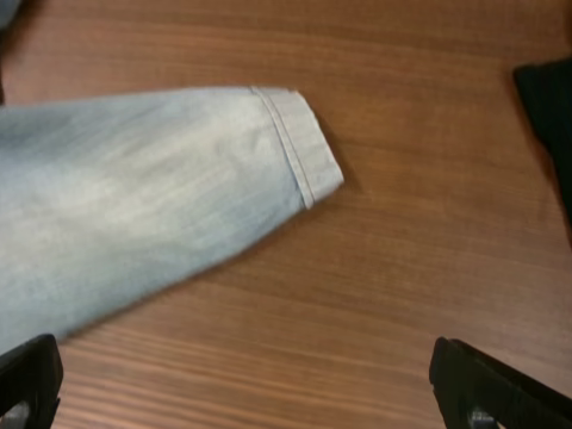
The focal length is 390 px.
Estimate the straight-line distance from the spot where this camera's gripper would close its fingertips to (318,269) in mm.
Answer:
215

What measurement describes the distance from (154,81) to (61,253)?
172 mm

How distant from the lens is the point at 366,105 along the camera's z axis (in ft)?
1.105

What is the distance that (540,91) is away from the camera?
0.330m

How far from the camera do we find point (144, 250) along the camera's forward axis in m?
0.309

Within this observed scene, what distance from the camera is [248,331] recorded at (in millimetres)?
296

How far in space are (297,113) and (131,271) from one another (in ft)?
0.623

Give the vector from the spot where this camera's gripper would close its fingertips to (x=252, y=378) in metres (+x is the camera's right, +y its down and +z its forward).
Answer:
(-0.018, 0.088, 0.194)

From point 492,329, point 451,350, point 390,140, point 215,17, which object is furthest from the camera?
point 215,17

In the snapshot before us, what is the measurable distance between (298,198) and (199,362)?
150mm

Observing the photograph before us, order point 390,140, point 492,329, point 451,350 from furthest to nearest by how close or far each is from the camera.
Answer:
point 390,140
point 492,329
point 451,350

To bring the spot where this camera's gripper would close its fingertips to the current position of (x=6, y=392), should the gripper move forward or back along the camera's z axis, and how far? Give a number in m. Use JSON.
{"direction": "back", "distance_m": 0.025}

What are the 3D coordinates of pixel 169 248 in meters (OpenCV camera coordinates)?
(-0.095, 0.028, 0.309)

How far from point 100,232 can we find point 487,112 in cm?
33.9

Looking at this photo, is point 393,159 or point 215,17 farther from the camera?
point 215,17

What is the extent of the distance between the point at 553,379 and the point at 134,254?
1.070 ft

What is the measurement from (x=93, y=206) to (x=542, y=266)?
0.360 meters

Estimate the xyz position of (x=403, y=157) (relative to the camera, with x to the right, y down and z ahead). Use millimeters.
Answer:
(96, -47, 326)

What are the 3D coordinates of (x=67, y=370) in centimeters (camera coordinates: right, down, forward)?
(-17.1, 12.2, 28.8)

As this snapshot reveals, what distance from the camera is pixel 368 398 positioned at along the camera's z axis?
286mm

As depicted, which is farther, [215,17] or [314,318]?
[215,17]

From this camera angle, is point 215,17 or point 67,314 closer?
point 67,314

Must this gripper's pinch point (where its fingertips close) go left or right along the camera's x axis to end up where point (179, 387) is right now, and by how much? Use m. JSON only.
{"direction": "left", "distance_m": 0.073}

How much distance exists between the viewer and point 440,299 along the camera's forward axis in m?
0.302

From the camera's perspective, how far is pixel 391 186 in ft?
1.052

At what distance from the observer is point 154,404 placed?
0.283m

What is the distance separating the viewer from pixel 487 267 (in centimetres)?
30.7
